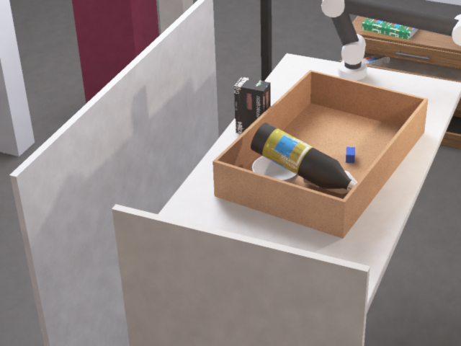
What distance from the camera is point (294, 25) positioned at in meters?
5.390

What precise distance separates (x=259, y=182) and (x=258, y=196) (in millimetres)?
48

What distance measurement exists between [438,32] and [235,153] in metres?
0.849

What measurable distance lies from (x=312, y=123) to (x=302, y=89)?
0.377 ft

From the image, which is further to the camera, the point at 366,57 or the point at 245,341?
the point at 366,57

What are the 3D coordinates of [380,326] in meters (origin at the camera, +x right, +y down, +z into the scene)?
(0.546, 0.559, 3.305)

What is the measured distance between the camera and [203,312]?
2.346m

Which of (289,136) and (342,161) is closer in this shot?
(289,136)

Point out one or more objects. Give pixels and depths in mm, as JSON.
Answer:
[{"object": "bottle", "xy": [300, 158], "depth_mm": 2477}]

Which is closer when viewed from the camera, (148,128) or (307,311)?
(307,311)

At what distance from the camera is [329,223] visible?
2402mm

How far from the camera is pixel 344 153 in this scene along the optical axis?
2735mm

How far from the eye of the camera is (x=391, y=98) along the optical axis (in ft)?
9.229

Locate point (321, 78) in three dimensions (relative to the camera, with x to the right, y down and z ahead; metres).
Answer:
(0.292, -0.303, 2.911)

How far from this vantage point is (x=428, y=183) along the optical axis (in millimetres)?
4032

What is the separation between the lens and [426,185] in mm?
4019

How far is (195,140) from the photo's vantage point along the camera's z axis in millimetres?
3419

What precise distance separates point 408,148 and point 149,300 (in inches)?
35.75
